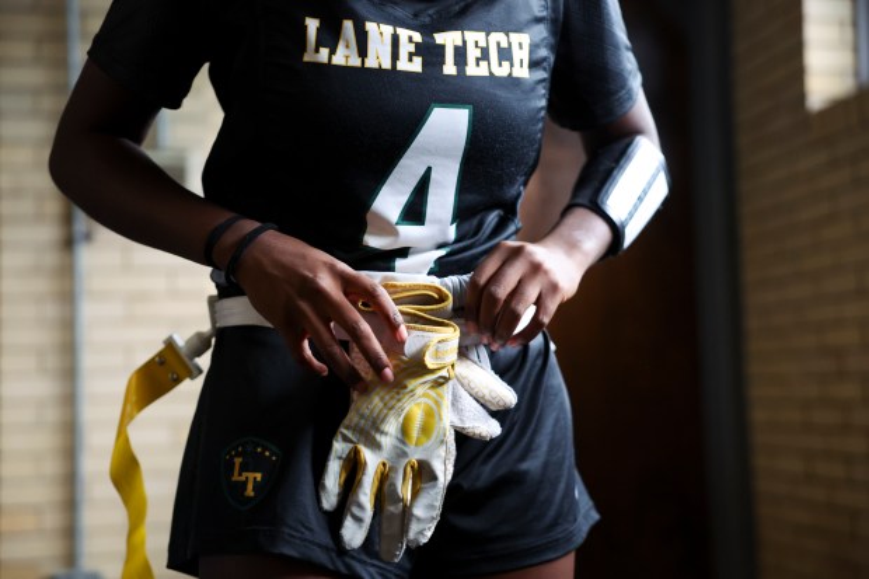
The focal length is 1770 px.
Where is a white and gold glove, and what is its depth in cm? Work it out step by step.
Pixel: (409, 425)
Opposite edges: (351, 548), (449, 293)
Span in the image = sqrt((449 - 351)^2 + (548 - 293)^2) = 273 px
True span: about 22.3 cm
Depth = focal length * true span / span in the image = 1770 * 22.3 / 273 = 144.6 cm
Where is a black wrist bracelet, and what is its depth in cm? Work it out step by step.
Pixel: (244, 247)
Opposite edges: (226, 278), (264, 223)
Span in the image = sqrt((264 - 226)^2 + (278 - 223)^2) = 67 px
True span: about 5.3 cm
Depth = focal length * true span / span in the image = 1770 * 5.3 / 67 = 140.0 cm
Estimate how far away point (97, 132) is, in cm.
151.1
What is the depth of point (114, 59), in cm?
147.6
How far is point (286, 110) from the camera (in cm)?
145.6
